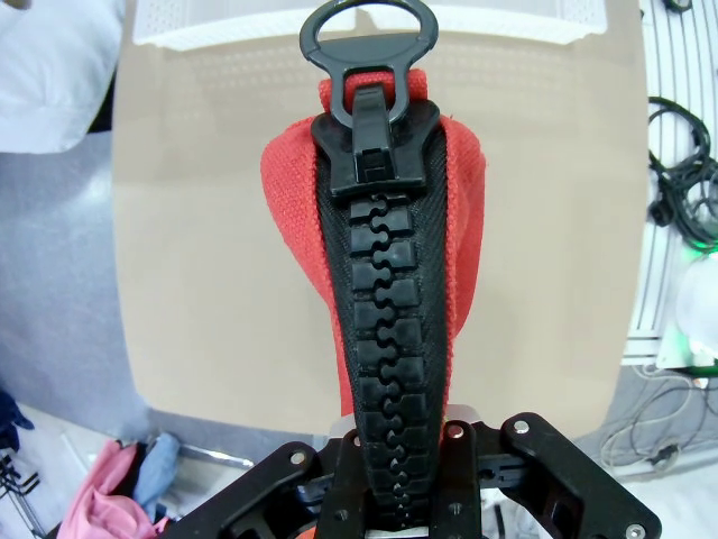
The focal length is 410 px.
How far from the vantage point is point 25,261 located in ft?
4.98

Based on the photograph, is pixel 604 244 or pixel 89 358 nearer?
pixel 604 244

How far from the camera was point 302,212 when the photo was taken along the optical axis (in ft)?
0.32

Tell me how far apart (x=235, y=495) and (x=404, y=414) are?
0.158 ft

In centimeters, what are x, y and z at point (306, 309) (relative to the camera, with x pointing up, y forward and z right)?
(-3.5, 41.8, -5.6)

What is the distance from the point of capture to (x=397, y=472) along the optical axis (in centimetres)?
8.3

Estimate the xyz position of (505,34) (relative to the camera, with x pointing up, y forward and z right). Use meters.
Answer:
(0.236, 0.332, 0.141)

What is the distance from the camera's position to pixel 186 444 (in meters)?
1.62

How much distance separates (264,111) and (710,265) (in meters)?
0.64

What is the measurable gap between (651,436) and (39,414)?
3.18 metres

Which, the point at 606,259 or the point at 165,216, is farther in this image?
the point at 165,216

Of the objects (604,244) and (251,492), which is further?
(604,244)

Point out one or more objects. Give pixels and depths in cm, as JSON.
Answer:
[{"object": "pouch", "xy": [294, 192], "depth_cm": 10.0}]

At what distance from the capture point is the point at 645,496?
1251 mm

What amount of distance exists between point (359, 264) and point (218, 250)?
369 millimetres

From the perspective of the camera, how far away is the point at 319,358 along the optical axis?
429mm

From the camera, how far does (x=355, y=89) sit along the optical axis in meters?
0.10

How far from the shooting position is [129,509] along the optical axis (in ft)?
3.86
